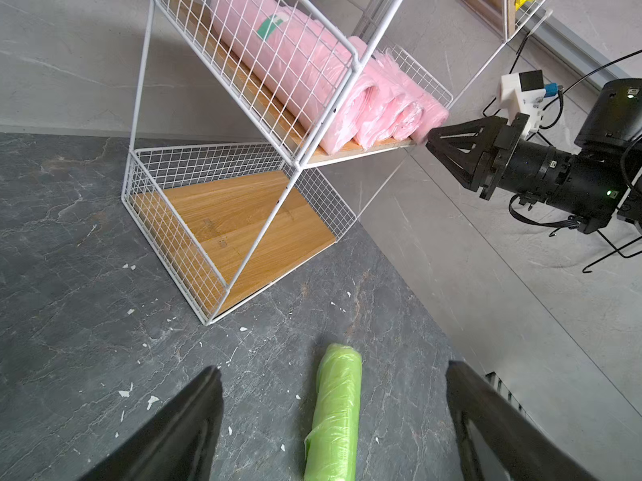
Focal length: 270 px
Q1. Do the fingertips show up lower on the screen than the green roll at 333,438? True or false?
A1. false

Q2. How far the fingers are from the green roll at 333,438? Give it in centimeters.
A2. around 24.7 centimeters

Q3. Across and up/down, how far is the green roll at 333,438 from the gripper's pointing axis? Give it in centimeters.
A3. 0.3 centimeters left, 22.6 centimeters down

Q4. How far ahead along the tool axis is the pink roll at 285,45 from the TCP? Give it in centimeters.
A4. around 16.0 centimeters

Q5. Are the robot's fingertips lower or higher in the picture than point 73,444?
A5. higher

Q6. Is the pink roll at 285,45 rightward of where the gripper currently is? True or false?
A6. false

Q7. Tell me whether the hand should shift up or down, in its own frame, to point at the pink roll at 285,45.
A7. up

